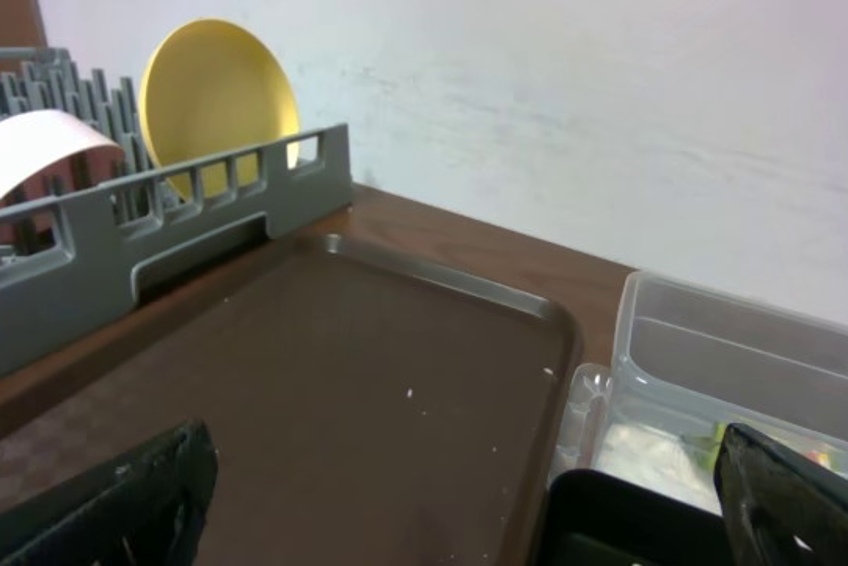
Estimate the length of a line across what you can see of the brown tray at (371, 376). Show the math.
Real size ≈ 32.5 cm
Edge pixels: (68, 400), (564, 400)
Apparent size = 564 - 68 = 496 px
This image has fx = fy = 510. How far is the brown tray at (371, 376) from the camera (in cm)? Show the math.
Depth = focal length × real size / apparent size = 510 × 32.5 / 496 = 33.4 cm
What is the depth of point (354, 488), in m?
0.29
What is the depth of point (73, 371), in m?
0.33
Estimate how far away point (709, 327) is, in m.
0.35
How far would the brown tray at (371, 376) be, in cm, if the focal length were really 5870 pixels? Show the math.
Depth = focal length × real size / apparent size = 5870 × 32.5 / 496 = 384.6 cm
